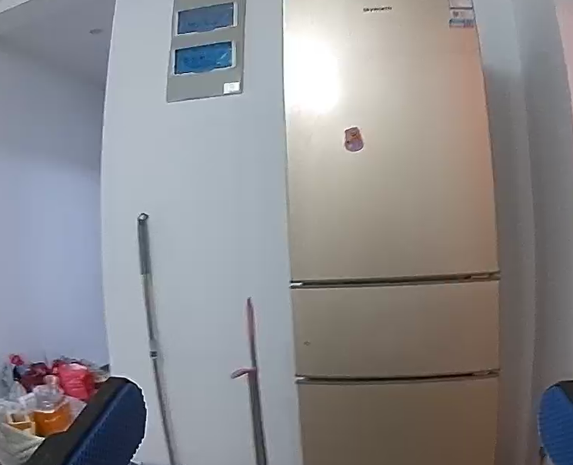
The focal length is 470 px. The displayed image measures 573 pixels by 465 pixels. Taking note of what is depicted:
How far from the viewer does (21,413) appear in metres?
2.290

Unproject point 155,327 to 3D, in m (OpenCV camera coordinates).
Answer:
(-0.532, 0.378, 1.831)

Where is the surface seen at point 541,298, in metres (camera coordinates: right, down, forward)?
(0.866, 0.224, 1.433)

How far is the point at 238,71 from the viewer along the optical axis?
1.775 m

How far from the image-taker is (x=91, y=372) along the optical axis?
120.38 inches

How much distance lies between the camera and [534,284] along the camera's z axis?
1502mm

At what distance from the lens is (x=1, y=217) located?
8.933 feet

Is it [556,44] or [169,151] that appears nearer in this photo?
[556,44]

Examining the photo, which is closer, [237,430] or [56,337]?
[237,430]

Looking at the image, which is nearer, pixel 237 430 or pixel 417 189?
pixel 417 189

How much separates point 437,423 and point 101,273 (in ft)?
10.407

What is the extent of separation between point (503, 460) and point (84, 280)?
10.284 feet

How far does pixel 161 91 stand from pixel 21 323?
2019mm

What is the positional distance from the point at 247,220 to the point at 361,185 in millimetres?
692

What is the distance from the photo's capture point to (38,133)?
119.56 inches

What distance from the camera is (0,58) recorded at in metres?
2.636

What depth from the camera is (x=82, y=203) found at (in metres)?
3.490

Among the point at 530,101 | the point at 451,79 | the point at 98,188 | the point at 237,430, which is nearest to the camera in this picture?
the point at 451,79

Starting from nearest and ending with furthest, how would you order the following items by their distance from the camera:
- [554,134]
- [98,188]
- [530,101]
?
[554,134]
[530,101]
[98,188]

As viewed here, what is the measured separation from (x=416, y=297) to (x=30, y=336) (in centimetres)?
282.1

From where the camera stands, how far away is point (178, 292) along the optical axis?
181.1 centimetres

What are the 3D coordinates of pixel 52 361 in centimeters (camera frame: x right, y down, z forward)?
(-172.5, 91.5, 306.0)

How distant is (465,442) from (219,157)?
130.5 cm
